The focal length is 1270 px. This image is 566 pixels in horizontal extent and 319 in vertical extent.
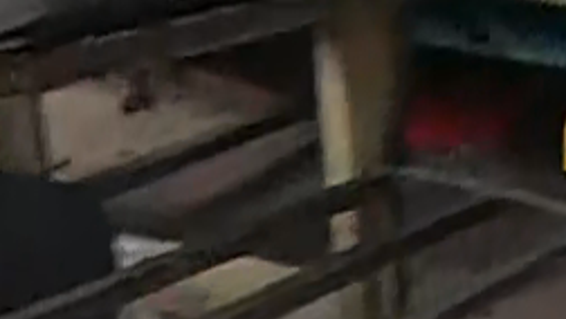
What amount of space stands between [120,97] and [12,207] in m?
0.430

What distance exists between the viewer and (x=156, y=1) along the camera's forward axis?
0.617 meters

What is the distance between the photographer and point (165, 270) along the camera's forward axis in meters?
0.964

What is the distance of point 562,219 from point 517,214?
0.037m

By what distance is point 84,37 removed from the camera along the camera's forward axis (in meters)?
0.596

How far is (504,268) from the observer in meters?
0.961

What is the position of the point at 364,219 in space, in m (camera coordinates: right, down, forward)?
(0.071, 0.051, 1.096)

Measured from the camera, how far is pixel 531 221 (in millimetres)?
1006

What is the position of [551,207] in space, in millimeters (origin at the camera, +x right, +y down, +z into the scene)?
(220, 39, 1028)

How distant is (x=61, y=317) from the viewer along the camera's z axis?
2.996 ft

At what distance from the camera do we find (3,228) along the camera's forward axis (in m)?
1.097

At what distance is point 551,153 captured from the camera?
139.1 cm

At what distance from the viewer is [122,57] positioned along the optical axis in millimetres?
625

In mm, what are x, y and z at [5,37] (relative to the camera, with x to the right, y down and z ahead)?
(-124, -55, 593)

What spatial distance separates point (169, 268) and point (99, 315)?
68 mm
